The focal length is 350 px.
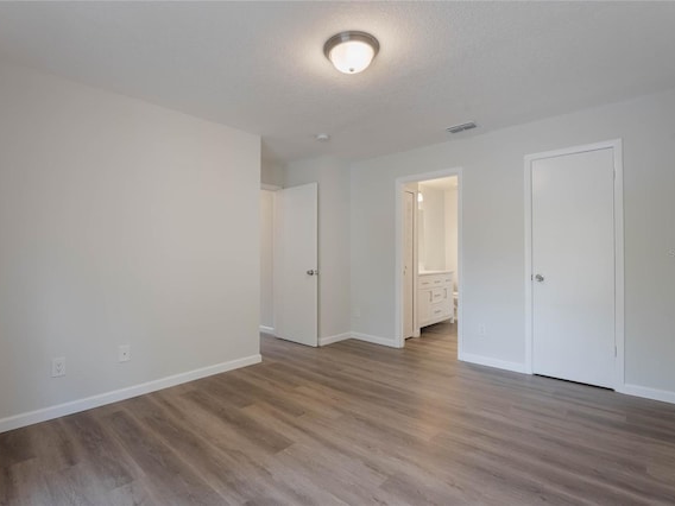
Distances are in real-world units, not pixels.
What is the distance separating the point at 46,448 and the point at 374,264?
3.52m

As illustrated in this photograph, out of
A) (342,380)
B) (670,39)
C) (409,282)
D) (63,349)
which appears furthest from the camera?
(409,282)

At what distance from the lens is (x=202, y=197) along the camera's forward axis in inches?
127

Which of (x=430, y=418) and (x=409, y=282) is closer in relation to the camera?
(x=430, y=418)

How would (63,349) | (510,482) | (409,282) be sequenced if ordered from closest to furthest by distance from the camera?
(510,482)
(63,349)
(409,282)

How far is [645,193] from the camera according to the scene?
2809 millimetres

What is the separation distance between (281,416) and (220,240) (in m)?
1.72

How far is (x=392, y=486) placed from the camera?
67.7 inches

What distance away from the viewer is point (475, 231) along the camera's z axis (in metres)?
3.73

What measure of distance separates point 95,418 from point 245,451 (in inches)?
47.8

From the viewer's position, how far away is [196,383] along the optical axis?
3.09 m

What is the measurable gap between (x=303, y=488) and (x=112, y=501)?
88cm

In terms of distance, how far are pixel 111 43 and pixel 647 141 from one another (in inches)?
152

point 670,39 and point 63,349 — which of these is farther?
point 63,349

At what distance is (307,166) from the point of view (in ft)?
15.1

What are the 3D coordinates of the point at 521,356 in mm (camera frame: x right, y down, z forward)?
(1780, 1009, 3441)

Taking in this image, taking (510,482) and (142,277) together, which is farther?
(142,277)

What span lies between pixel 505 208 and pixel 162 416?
348 cm

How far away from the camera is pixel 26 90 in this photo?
233 centimetres

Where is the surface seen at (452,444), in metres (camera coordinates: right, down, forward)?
(0.68, 1.14, 2.10)

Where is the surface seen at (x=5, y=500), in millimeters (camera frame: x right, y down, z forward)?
(-1546, 1152, 1605)

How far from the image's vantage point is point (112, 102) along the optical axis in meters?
2.69

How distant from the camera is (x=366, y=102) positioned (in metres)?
2.88
